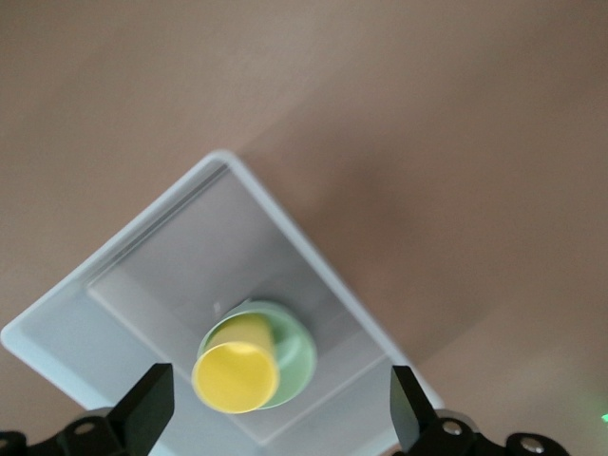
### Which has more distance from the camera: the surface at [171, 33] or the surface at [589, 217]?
The surface at [589, 217]

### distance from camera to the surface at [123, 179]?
362 mm

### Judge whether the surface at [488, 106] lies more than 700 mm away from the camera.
No

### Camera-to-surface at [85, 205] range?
367 mm

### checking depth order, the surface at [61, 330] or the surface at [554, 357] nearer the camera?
The surface at [61, 330]

